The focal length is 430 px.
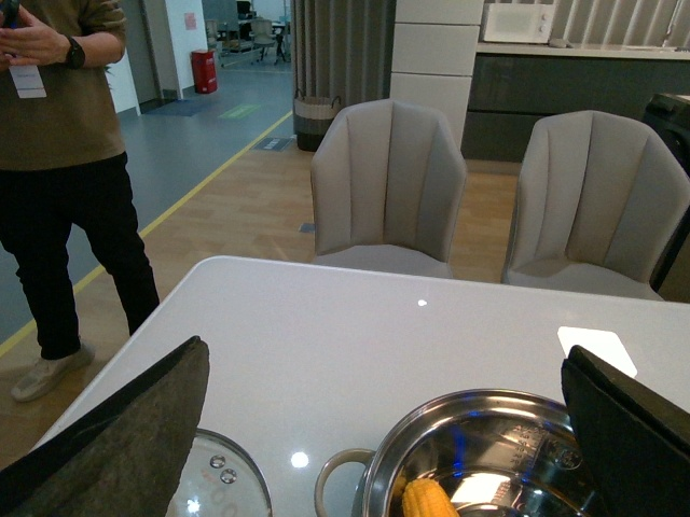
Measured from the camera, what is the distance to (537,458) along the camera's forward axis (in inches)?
14.77

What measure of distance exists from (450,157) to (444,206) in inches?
5.88

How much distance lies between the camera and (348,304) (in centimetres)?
73.4

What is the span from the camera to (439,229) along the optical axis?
1394 millimetres

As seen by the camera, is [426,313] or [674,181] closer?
[426,313]

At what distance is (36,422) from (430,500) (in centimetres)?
160.1

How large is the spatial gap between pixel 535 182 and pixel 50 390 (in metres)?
1.800

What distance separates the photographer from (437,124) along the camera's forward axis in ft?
4.325

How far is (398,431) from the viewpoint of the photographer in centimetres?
34.2

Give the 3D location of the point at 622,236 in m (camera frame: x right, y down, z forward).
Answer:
(0.861, -0.089, 1.318)

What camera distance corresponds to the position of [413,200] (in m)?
1.439

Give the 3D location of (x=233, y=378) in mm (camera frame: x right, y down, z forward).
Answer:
(-150, 154, 585)

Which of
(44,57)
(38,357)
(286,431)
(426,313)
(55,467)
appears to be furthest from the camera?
(38,357)

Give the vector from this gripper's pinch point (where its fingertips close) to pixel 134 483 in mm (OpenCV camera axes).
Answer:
(-44, 15, -30)

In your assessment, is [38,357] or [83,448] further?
[38,357]

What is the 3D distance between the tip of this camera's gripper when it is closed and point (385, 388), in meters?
0.492

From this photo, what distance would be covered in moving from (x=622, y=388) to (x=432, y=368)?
0.540 m

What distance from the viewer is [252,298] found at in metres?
0.747

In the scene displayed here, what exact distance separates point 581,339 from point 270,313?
49.0cm

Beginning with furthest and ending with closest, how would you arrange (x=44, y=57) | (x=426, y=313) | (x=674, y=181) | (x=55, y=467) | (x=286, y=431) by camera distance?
(x=674, y=181), (x=44, y=57), (x=426, y=313), (x=286, y=431), (x=55, y=467)

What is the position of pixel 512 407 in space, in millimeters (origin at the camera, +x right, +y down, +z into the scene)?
(145, 122, 367)

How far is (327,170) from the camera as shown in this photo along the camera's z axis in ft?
4.470

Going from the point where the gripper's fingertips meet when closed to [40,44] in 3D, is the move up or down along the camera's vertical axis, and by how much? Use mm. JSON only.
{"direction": "up", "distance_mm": 490}

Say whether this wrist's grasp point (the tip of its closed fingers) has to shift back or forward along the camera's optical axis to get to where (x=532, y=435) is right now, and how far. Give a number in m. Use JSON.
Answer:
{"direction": "forward", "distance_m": 0.267}

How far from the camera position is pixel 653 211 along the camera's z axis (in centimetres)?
122.8

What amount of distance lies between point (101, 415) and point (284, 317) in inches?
25.14

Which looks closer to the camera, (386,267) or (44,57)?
(44,57)
